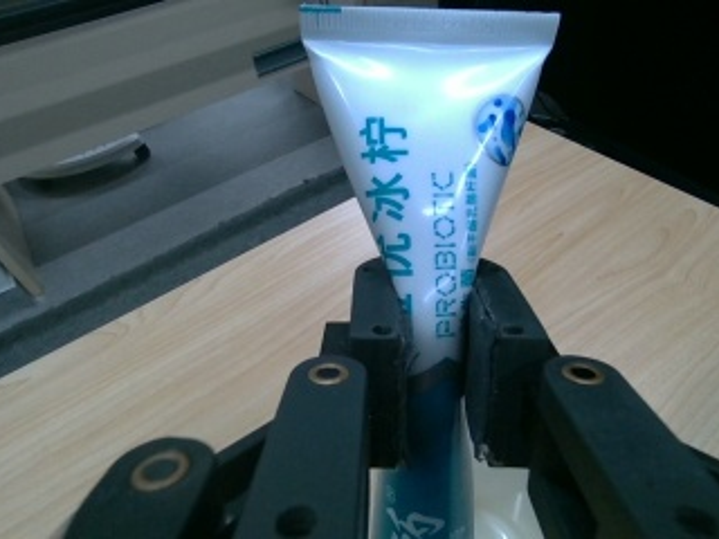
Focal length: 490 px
**Question:** ok so point (284, 178) and point (73, 290), which one is further away from the camera in this shot
**Answer:** Point (284, 178), by depth.

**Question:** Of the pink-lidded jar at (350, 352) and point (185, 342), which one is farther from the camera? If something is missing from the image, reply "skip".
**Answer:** skip

**Question:** Point to the white-and-blue toothpaste tube, then give the depth in centimetres. If something is missing from the image, reply "skip".
**Answer:** (430, 169), 8.3 centimeters

**Question:** Kindly provide the distance between point (488, 176) and point (430, 111). (Unit: centimetres)
**Answer:** ~1.5 centimeters

